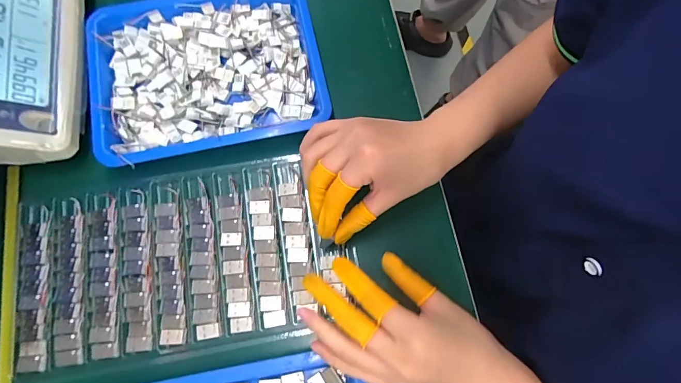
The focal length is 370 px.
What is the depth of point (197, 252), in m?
0.323
